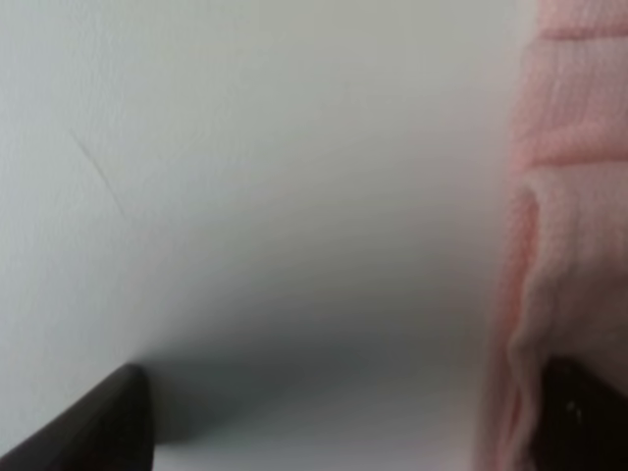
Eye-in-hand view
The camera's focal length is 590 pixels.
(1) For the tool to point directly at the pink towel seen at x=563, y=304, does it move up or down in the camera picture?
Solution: up
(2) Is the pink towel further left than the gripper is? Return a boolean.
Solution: false
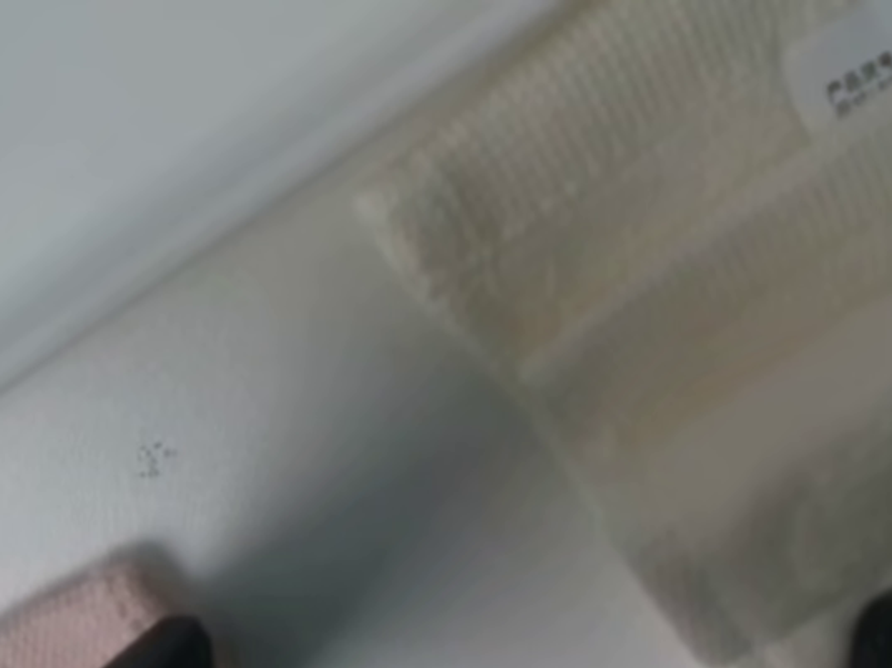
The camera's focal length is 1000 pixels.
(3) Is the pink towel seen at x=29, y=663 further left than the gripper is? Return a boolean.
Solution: true
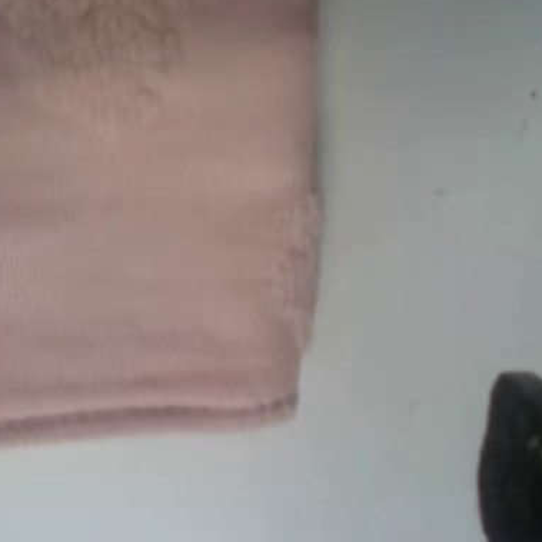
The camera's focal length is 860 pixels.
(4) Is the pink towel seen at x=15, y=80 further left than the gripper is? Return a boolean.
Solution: true
